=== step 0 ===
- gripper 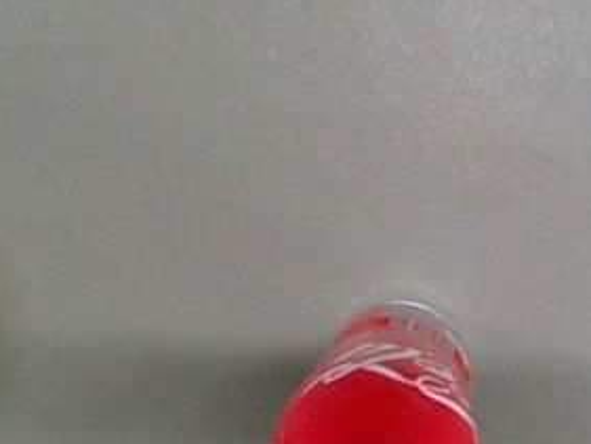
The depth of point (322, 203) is twenty-nine centimetres.
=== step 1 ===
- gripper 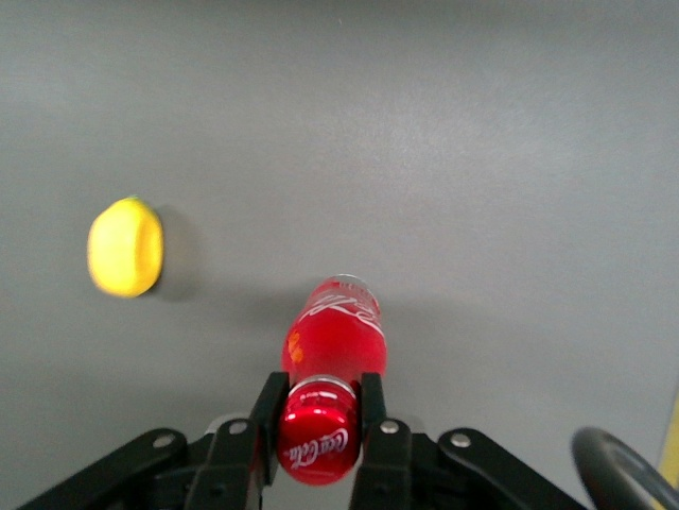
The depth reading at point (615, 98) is thirty-three centimetres.
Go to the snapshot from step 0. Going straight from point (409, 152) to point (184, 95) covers eight centimetres.
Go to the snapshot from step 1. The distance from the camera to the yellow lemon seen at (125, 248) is thirty-three centimetres.
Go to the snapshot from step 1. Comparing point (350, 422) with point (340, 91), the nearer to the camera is point (350, 422).
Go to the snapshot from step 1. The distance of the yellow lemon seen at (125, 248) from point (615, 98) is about forty-two centimetres.
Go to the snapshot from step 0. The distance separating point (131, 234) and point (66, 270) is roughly three centimetres.
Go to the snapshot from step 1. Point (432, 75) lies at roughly thirty-four centimetres from the camera.
